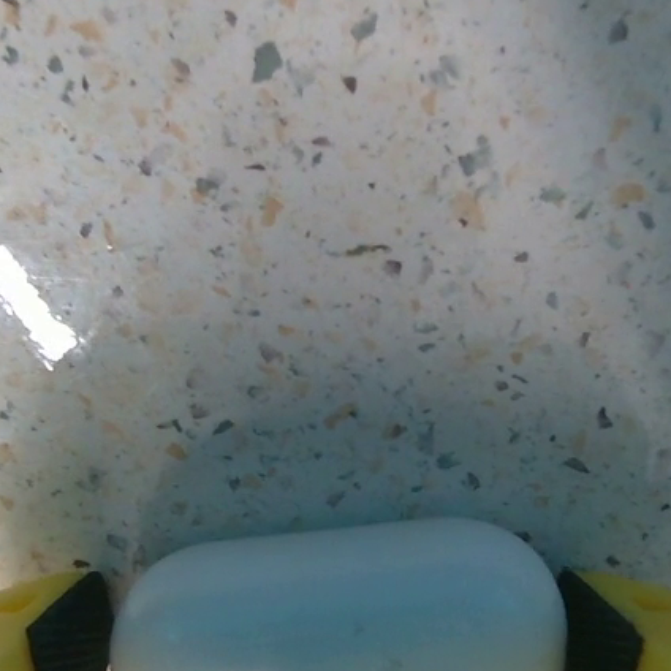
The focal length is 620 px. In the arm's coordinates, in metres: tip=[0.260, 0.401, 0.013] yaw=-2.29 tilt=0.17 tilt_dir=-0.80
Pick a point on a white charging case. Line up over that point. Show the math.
White charging case: at (337, 638)
Where the gripper would land: (328, 602)
Offset right in the picture ≈ 0.001 m
Offset up in the picture ≈ 0.008 m, after correcting for the viewing angle (in raw pixels, the point is below the landing spot)
Picture right, in the arm's axes = (cos(yaw), sin(yaw)) = (cos(-2.29), sin(-2.29)) = (-0.659, -0.752)
Picture up, in the arm's axes = (-sin(yaw), cos(yaw)) = (0.752, -0.659)
Move = offset right × picture right + offset up × picture up = 0.001 × (-0.659, -0.752) + 0.008 × (0.752, -0.659) = (0.005, -0.006) m
New position = tip + move = (0.260, 0.401) + (0.005, -0.006) = (0.265, 0.395) m
Distance to move = √(0.005² + (-0.006)²) = 0.008 m
Lined up before moving (within 0.02 m)? 0.008 < 0.02, so yes
